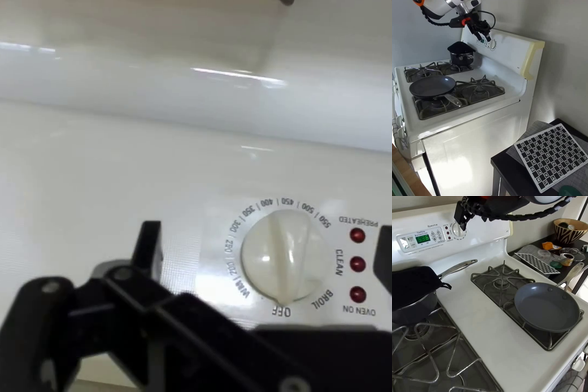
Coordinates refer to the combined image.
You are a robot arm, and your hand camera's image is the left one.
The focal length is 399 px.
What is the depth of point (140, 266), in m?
0.125
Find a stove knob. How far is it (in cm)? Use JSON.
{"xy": [286, 256], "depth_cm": 23.1}
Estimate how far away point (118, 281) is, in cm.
11.2
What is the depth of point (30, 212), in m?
0.249
